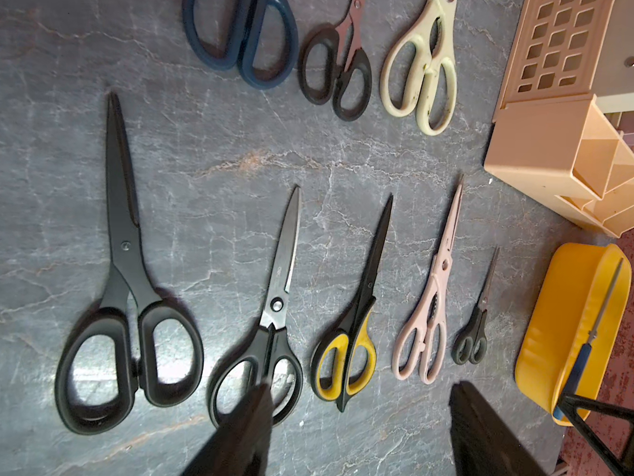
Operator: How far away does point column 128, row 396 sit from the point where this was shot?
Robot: 205 mm
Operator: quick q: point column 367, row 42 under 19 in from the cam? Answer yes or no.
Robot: yes
